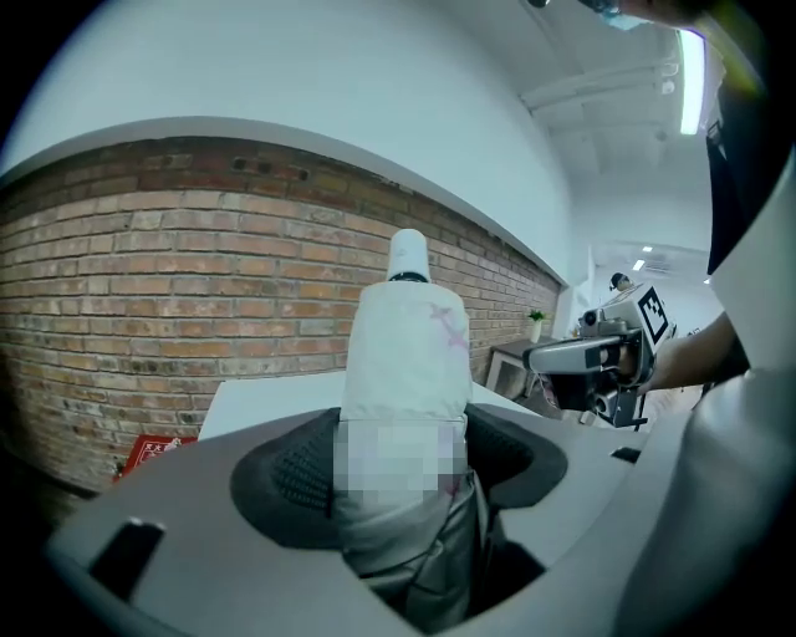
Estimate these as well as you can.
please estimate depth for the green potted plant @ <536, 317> Approx. 131.9 cm.
